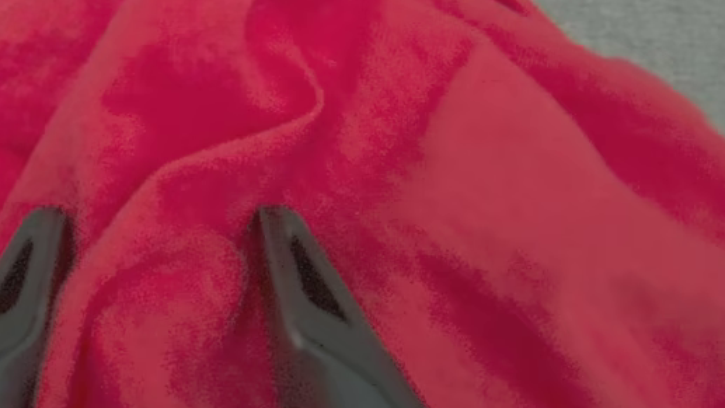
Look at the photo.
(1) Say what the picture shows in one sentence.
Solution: Two dark gripper fingers reach over a rumpled, soft-looking red cloth, with a grey surface visible in the top right corner.
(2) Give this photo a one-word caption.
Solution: Fabric
(3) Which is further into the scene, the surface at x=718, y=161 or the surface at x=637, y=17? Answer in JSON.
Solution: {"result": "surface at x=637, y=17"}
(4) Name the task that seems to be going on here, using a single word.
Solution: Grasping
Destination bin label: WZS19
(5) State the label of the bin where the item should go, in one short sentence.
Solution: The item should go in the bin labelled WZS19.
